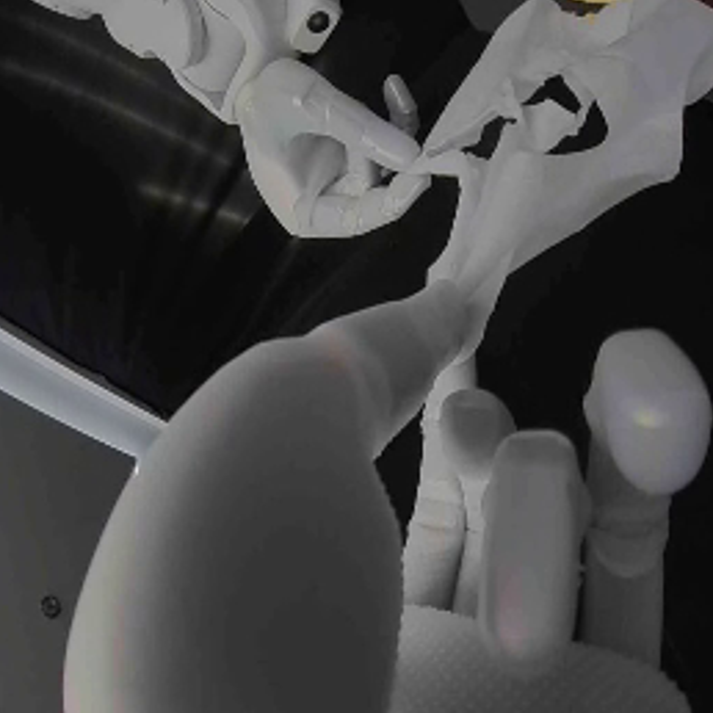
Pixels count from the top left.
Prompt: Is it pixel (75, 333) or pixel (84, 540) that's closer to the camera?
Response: pixel (84, 540)

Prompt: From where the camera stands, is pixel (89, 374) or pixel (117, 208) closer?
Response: pixel (117, 208)

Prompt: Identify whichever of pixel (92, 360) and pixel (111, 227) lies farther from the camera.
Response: pixel (92, 360)

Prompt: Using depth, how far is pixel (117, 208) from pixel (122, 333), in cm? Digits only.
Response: 35.8

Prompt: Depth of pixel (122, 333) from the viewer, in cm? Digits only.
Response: 120.1

